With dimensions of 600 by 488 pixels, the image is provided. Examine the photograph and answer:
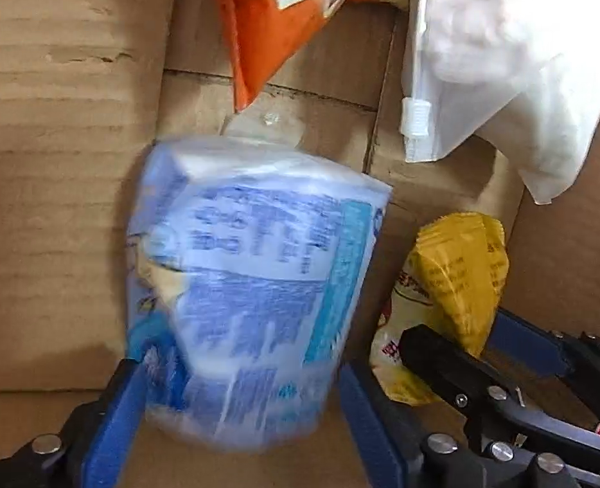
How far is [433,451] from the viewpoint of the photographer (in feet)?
0.235

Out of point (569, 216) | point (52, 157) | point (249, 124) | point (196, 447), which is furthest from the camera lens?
point (569, 216)

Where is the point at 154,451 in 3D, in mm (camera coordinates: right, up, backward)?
(-51, -76, -121)

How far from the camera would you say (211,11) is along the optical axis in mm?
88

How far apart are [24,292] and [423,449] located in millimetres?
109

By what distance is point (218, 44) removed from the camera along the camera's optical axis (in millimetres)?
92

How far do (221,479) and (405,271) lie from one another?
10.1 cm

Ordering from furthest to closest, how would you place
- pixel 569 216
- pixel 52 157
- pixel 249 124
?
1. pixel 569 216
2. pixel 249 124
3. pixel 52 157

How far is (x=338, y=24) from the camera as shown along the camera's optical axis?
103 mm

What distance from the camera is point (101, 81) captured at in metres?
0.078

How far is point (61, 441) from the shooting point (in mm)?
63

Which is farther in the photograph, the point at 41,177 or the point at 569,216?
the point at 569,216

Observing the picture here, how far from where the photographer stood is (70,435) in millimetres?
67

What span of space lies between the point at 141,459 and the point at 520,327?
6.62 inches

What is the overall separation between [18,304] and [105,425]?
46 millimetres

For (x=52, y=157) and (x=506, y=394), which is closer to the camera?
(x=52, y=157)

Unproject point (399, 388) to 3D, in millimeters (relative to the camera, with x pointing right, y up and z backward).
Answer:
(42, -57, -147)

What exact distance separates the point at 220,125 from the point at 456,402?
119 millimetres

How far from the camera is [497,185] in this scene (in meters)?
0.164

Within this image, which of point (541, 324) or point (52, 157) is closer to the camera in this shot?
point (52, 157)

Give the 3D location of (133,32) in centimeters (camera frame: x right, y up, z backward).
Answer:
(-3.8, 5.1, -7.8)

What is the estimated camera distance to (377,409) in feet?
0.288

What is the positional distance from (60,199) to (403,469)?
100 millimetres
